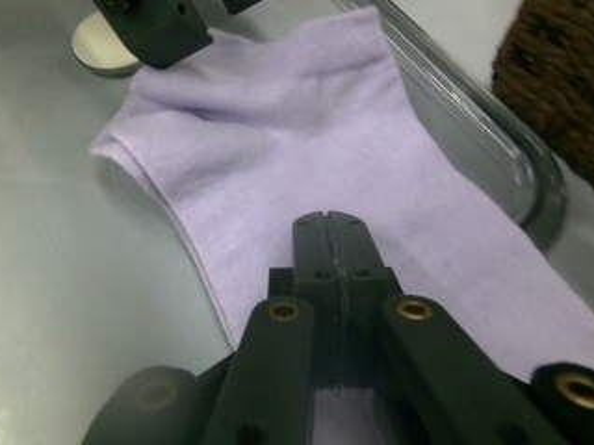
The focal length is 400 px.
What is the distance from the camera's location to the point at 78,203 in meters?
0.13

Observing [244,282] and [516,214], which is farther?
[516,214]

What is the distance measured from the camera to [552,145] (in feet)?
0.44

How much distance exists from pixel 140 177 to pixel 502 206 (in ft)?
0.35

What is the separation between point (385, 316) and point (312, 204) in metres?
0.05

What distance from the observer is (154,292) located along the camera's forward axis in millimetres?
117

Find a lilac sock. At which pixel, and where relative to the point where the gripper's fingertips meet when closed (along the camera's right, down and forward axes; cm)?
(307, 139), offset (-0.4, -3.0, 0.4)

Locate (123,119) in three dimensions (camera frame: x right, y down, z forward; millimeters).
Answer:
(-50, -30, 115)

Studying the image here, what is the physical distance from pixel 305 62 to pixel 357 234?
58 millimetres

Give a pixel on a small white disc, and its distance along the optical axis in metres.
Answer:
(103, 47), 0.154 metres

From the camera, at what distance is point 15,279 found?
119 mm

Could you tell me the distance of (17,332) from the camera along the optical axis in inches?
4.40

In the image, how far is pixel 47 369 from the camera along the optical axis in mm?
107

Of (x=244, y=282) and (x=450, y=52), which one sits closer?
(x=244, y=282)

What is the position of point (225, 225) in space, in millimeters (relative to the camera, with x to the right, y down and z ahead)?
(-18, 1, 104)

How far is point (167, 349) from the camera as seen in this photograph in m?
0.11

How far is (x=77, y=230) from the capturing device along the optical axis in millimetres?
125

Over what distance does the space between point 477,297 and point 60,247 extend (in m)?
0.12

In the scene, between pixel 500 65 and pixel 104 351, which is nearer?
pixel 104 351
